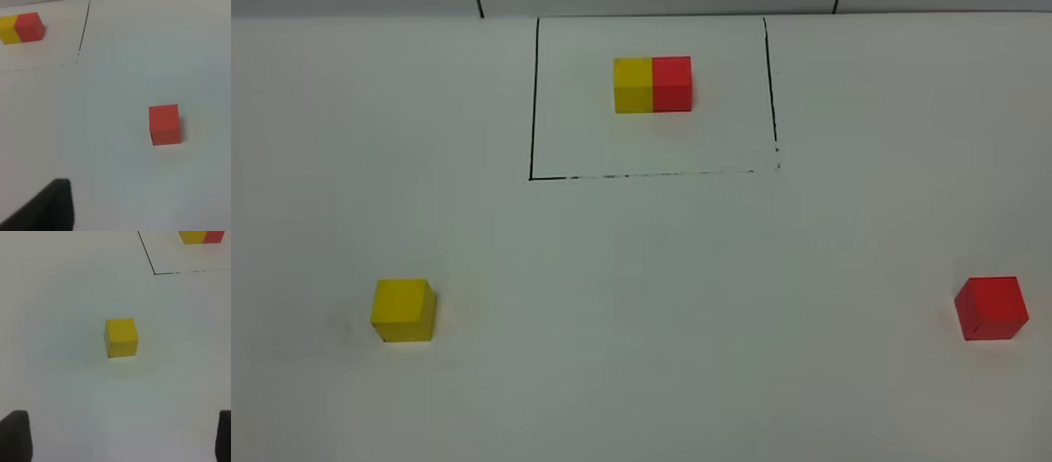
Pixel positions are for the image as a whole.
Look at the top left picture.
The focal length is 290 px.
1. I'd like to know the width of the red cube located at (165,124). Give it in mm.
Probably around 39 mm.
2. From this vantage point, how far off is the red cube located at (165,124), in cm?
It's roughly 36.8 cm from the lens.
